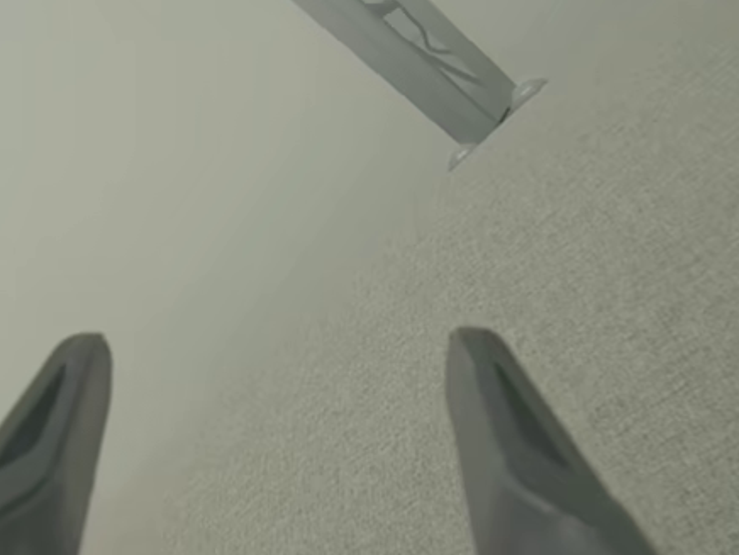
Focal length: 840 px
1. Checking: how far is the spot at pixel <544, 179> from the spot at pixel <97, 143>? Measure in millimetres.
514
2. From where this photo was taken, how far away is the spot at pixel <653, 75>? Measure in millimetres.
344
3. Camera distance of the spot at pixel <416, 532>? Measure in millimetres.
280
